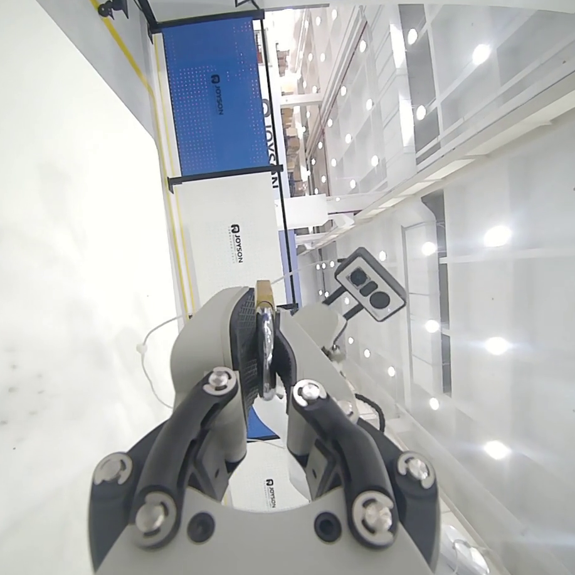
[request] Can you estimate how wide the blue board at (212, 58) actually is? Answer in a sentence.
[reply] The blue board at (212, 58) is roughly 0.82 meters across.
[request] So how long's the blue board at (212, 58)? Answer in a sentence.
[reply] The span of the blue board at (212, 58) along its longest direction is 1.30 meters.
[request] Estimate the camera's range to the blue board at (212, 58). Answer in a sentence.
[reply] Seen from the camera, the blue board at (212, 58) lies at a depth of 2.59 meters.
